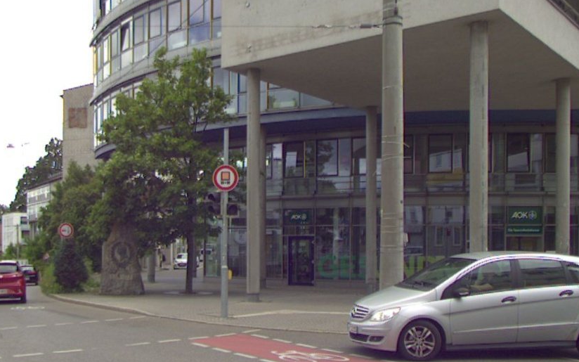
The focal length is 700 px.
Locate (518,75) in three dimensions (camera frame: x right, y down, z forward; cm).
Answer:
(728, -320, 2407)

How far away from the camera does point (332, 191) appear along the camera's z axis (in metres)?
32.1

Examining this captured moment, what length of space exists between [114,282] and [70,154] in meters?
41.5

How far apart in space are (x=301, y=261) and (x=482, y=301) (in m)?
28.8

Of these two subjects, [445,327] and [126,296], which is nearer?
[445,327]

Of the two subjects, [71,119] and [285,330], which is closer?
[285,330]

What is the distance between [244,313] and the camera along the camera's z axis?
16447mm

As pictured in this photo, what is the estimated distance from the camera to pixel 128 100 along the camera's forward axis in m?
26.4

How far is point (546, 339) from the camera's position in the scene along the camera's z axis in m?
10.8

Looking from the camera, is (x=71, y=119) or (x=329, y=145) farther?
(x=71, y=119)

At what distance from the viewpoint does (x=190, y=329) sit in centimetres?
1369

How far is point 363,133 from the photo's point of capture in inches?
1262

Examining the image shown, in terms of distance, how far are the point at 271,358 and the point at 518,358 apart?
3.66 meters

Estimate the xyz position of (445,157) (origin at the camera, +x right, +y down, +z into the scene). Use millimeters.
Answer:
(6613, -938, 31531)

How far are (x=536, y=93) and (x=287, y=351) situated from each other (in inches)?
752

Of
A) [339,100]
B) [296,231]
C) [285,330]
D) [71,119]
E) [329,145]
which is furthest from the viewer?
[71,119]

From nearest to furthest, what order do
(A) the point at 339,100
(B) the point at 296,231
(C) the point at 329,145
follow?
(A) the point at 339,100 < (B) the point at 296,231 < (C) the point at 329,145

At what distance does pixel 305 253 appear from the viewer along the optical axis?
3255 centimetres

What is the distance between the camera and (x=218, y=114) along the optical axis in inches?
1032

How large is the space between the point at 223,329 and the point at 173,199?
10252 millimetres

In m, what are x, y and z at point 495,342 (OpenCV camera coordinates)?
(3.02, 2.33, 10.71)

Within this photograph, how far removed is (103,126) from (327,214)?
11586 millimetres

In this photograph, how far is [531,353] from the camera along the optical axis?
11114 millimetres
